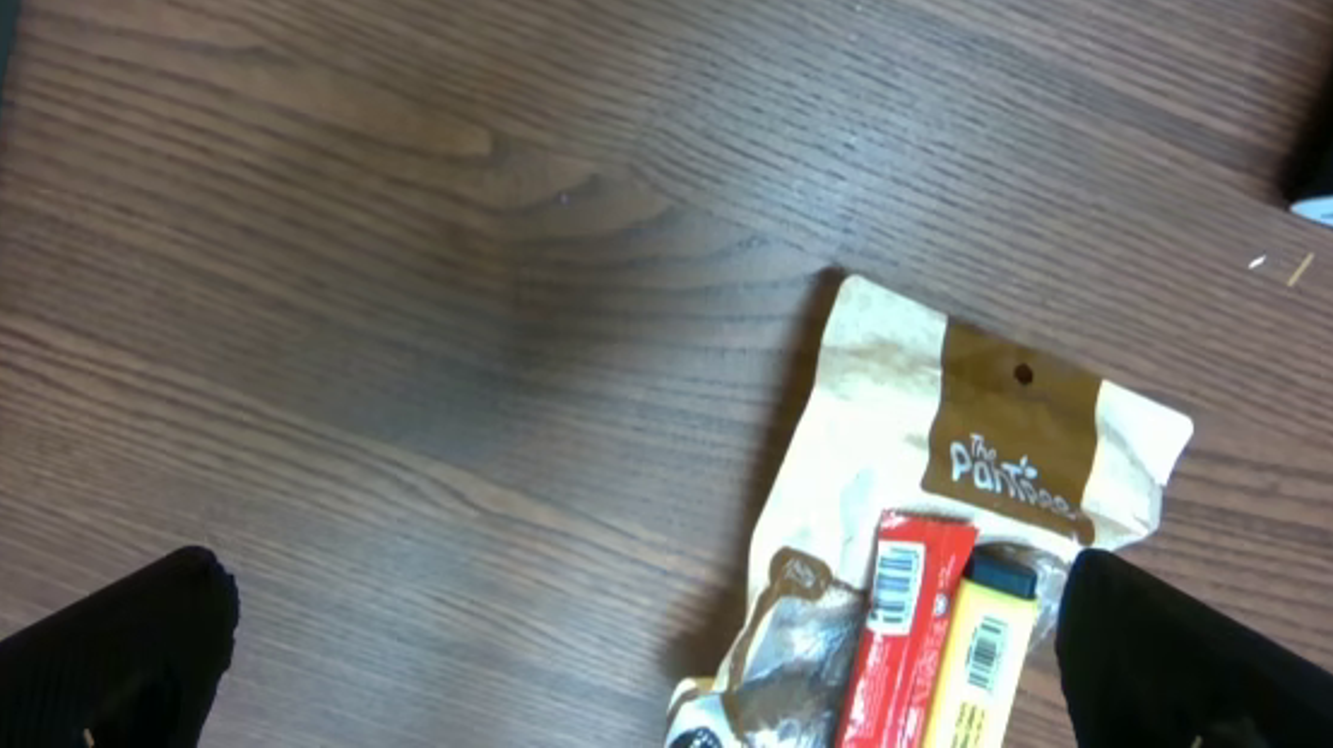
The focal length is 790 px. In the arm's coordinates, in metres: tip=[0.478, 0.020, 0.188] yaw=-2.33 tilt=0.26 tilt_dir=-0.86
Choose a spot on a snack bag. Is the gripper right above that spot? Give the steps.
Snack bag: pixel (961, 426)
Going straight down, the gripper lands at: (613, 307)
Gap right in the image: about 0.117 m
Gap up in the image: about -0.034 m
Image right, in the arm's axes = (cos(yaw), sin(yaw)) = (cos(-2.33), sin(-2.33)) = (-0.688, -0.725)
Image up, in the arm's axes = (-sin(yaw), cos(yaw)) = (0.725, -0.688)
Move = gap right * image right + gap up * image up = 0.117 * (-0.688, -0.725) + (-0.034) * (0.725, -0.688) = (-0.105, -0.061) m
New position = tip + move = (0.478, 0.020) + (-0.105, -0.061) = (0.373, -0.041) m
Length of the move = sqrt((-0.105)^2 + (-0.061)^2) = 0.121 m
Lined up (within 0.02 m)? 0.121 >= 0.02, so no
